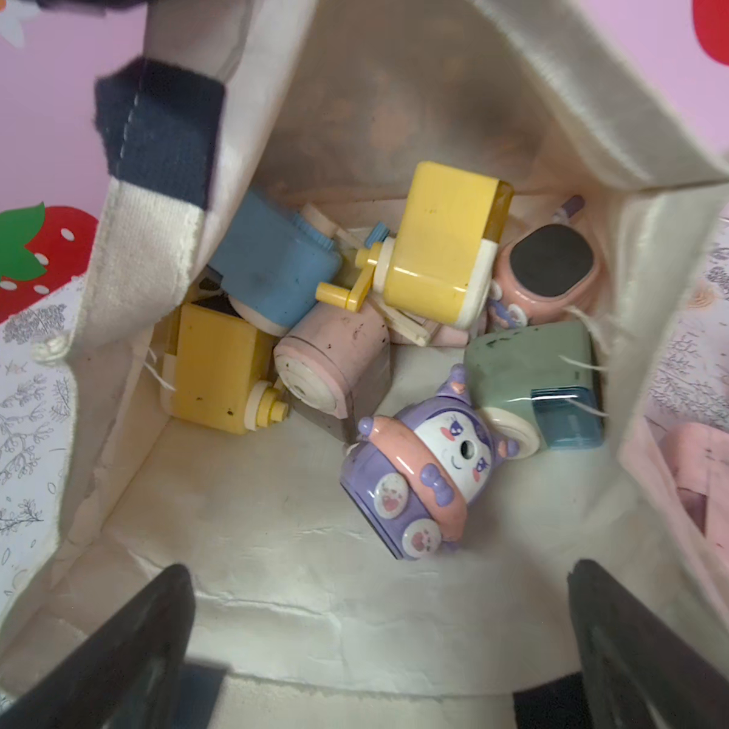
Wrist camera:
Should the end effector go left or right so it's aligned with the purple sharpener @ x=407, y=481? I'd say right.
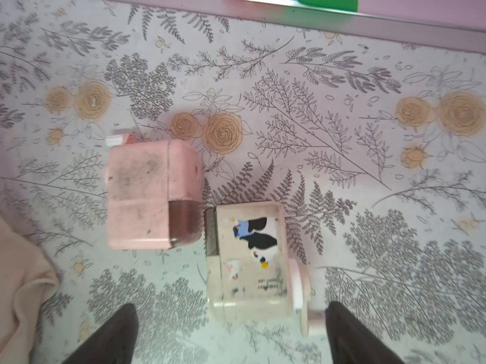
Should the end effector go left or right so it's aligned with the pink sharpener @ x=151, y=197? I'd say left.
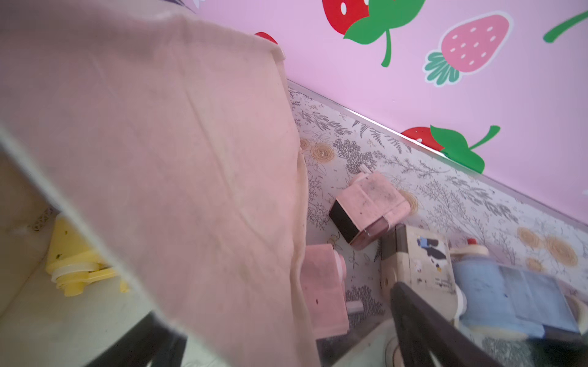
Should the end effector go left or right so it's aligned with the yellow pencil sharpener @ x=73, y=264? I'd say left.
